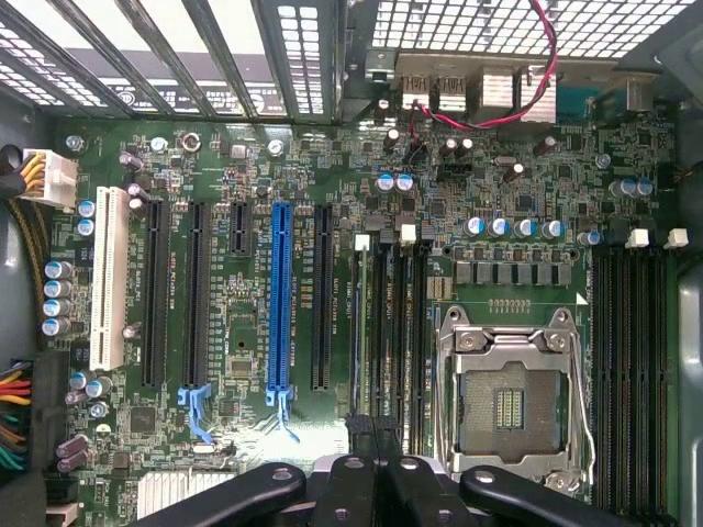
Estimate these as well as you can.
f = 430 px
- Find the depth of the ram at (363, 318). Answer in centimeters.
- 21.6cm.
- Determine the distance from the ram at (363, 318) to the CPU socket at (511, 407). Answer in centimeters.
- 8.9cm.
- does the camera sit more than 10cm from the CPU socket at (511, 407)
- Yes.
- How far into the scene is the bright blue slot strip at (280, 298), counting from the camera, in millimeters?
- 213mm.
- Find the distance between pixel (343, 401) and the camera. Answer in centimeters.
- 21.8cm.
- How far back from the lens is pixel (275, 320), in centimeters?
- 20.9cm.
